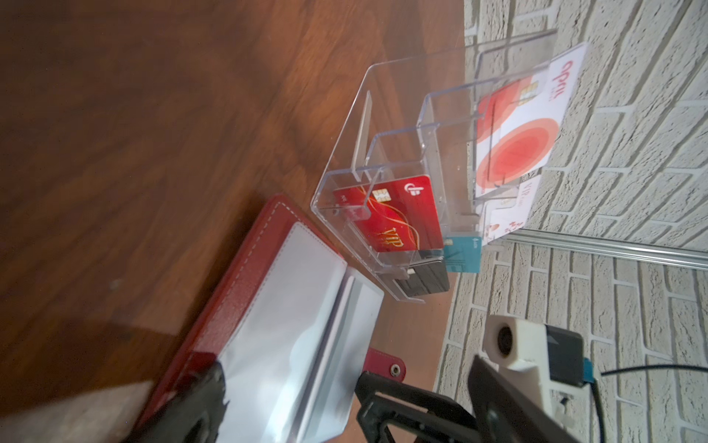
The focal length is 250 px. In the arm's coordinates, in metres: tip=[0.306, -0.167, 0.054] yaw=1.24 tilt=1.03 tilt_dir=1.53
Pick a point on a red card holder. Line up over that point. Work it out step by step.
Red card holder: at (245, 276)
Where the gripper would land: (280, 342)
Offset right in the image ~ -0.014 m
Offset up in the image ~ 0.033 m
Image right, in the arm's axes = (cos(yaw), sin(yaw)) = (cos(1.24), sin(1.24)) = (0.325, 0.946)
Image up, in the arm's axes = (-sin(yaw), cos(yaw)) = (-0.946, 0.325)
Move = offset right * image right + offset up * image up = -0.014 * (0.325, 0.946) + 0.033 * (-0.946, 0.325) = (-0.036, -0.003) m
New position = tip + move = (0.306, -0.167) + (-0.036, -0.003) = (0.270, -0.170) m
Length of the move = sqrt((-0.036)**2 + (-0.003)**2) = 0.036 m
Already lined up (within 0.02 m)? 0.036 >= 0.02, so no
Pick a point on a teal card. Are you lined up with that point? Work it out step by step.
Teal card: at (461, 255)
Where the gripper would land: (280, 342)
Offset right in the image ~ 0.182 m
Offset up in the image ~ -0.003 m
Image right, in the arm's axes = (cos(yaw), sin(yaw)) = (cos(1.24), sin(1.24)) = (0.325, 0.946)
Image up, in the arm's axes = (-sin(yaw), cos(yaw)) = (-0.946, 0.325)
Move = offset right * image right + offset up * image up = 0.182 * (0.325, 0.946) + (-0.003) * (-0.946, 0.325) = (0.062, 0.171) m
New position = tip + move = (0.306, -0.167) + (0.062, 0.171) = (0.368, 0.004) m
Length of the move = sqrt(0.062**2 + 0.171**2) = 0.182 m
Lined up (within 0.02 m)? 0.182 >= 0.02, so no
